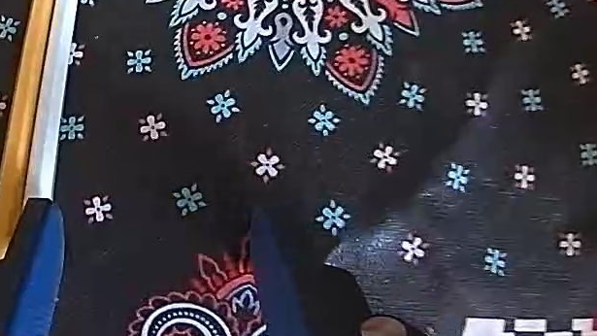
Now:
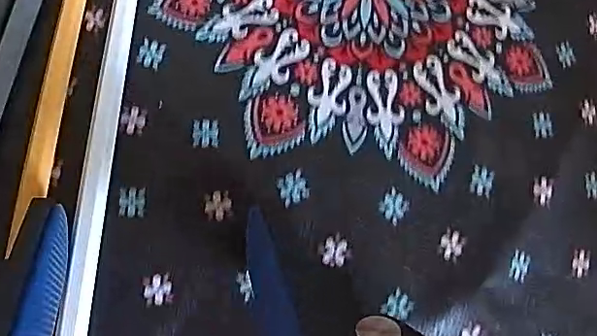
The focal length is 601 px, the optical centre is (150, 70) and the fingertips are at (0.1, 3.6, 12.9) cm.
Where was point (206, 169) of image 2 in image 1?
[141, 94]
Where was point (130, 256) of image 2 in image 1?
[71, 178]
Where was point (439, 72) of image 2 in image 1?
out of view
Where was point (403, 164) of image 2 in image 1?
[331, 80]
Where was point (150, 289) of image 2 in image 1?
[91, 209]
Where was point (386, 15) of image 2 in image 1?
out of view
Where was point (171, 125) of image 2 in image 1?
[106, 55]
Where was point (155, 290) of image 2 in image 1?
[96, 210]
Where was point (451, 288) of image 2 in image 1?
[388, 199]
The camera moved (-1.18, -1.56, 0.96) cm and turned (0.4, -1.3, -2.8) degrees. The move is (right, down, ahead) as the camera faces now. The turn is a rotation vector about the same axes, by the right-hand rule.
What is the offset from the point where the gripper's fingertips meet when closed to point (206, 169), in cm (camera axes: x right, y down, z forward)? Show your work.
Match in image 1: (141, 94)
Lens distortion: small
Without the rotation = (141, 94) rotated by (-0.4, 1.3, 2.8) degrees = (153, 98)
Disparity in y = 98 - 169 = -71 px
Pixels from centre = 98 - 70 = 28 px
Depth = (focal length * move down - pixels from centre * move ahead) / disparity = (601 * (-1.56) - 28 * 0.96) / (-71) = (-937.56 - 26.88) / (-71) = -964.44 / (-71) = 13.6 cm
Right of the camera = (x - centre x) * depth / focal length = (206 - 150) * 13.6 / 601 = 1.3 cm
Down from the camera = (y - centre y) * depth / focal length = (169 - 70) * 13.6 / 601 = 2.2 cm
Offset = (right, down, depth) - fingertips = (1.3, 2.2, 13.6) - (0.1, 3.6, 12.9) = (1.2, -1.4, 0.7) cm
Is that point where the fingertips would close? maybe
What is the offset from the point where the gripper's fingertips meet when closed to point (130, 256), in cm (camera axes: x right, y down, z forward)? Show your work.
Match in image 1: (71, 178)
Lens distortion: small
Without the rotation = (71, 178) rotated by (-0.4, 1.3, 2.8) degrees = (79, 178)
Disparity in y = 178 - 256 = -78 px
Pixels from centre = 178 - 70 = 108 px
Depth = (focal length * move down - pixels from centre * move ahead) / disparity = (601 * (-1.56) - 108 * 0.96) / (-78) = (-937.56 - 103.68) / (-78) = -1041.24 / (-78) = 13.3 cm
Right of the camera: about -0.5 cm
Down from the camera: about 4.3 cm
Offset = (right, down, depth) - fingertips = (-0.5, 4.3, 13.3) - (0.1, 3.6, 12.9) = (-0.6, 0.7, 0.4) cm
Is that point where the fingertips would close? yes
